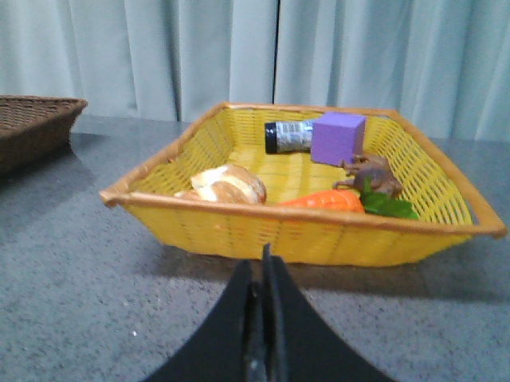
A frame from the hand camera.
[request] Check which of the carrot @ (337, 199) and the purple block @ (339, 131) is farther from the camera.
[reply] I'd go with the purple block.
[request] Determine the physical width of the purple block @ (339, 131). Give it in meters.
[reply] My estimate is 0.068 m.
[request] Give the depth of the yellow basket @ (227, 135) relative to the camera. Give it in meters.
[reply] Estimated at 0.604 m.
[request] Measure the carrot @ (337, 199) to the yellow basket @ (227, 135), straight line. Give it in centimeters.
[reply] Estimated: 28.7 cm.
